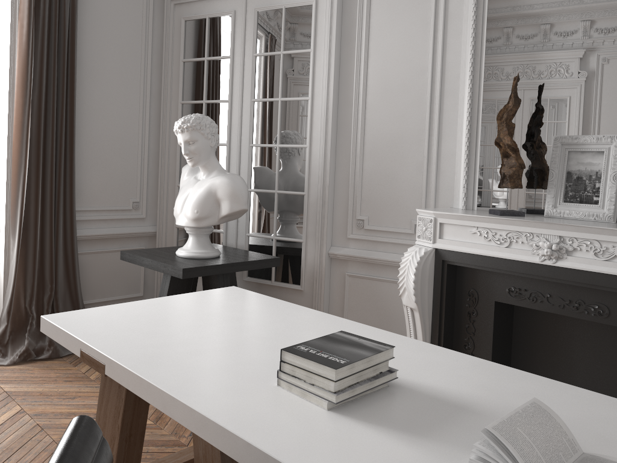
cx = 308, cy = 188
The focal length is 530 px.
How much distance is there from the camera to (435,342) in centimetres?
290

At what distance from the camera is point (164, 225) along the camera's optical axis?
14.3 feet

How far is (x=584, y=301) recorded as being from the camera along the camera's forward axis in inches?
98.1

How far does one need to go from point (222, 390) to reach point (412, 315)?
1745 millimetres

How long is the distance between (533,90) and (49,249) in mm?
3277

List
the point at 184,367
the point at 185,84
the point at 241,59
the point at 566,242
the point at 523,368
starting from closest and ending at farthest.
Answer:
the point at 184,367 < the point at 566,242 < the point at 523,368 < the point at 241,59 < the point at 185,84

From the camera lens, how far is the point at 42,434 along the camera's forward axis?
2.57 m

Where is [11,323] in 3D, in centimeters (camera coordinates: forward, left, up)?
(359, 200, -91)

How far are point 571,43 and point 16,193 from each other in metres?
3.53

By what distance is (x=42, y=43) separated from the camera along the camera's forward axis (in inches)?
143

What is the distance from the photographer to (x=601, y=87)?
268 cm

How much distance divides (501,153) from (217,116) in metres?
2.18

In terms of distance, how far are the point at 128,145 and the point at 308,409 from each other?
3424 mm

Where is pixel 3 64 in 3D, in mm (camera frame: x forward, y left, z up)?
(3704, 2118, 858)

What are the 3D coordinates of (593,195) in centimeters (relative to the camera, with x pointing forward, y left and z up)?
(266, -142, -4)

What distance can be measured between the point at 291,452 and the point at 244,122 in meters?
3.10

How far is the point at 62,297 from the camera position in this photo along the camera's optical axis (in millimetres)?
3822

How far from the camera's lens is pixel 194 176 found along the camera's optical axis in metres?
3.54

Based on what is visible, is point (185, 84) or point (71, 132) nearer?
point (71, 132)

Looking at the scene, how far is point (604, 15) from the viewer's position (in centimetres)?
268

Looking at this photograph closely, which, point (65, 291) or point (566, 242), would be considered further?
point (65, 291)

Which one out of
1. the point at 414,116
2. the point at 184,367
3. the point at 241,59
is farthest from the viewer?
the point at 241,59

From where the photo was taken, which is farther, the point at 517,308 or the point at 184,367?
the point at 517,308
